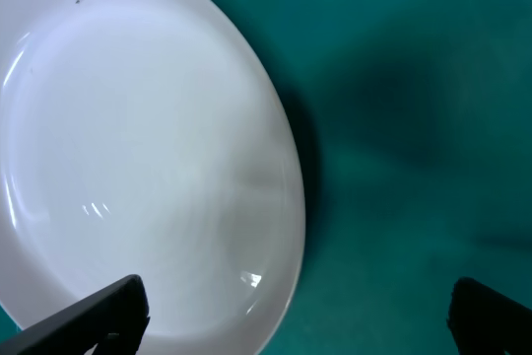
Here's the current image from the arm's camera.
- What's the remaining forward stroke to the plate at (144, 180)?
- about 0.058 meters
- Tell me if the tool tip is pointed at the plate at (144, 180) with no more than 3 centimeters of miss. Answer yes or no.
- no
